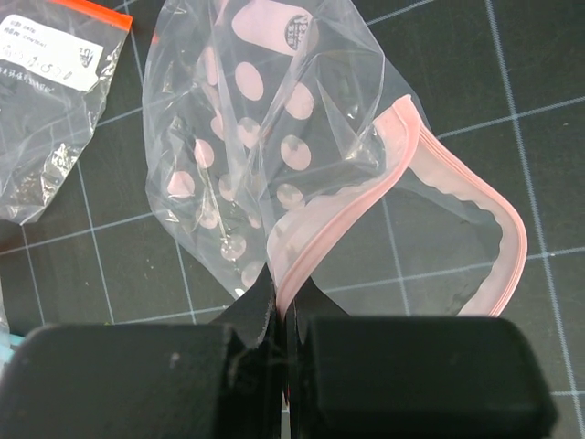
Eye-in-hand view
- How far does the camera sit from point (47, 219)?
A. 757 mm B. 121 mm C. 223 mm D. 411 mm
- D
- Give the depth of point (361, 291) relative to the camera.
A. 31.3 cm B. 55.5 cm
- A
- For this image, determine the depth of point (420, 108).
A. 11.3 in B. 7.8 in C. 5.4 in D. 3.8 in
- A
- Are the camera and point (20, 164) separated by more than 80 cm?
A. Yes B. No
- B
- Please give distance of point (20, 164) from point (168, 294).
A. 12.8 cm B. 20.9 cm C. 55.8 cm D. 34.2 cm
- B
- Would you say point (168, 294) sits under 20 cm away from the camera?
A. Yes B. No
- B
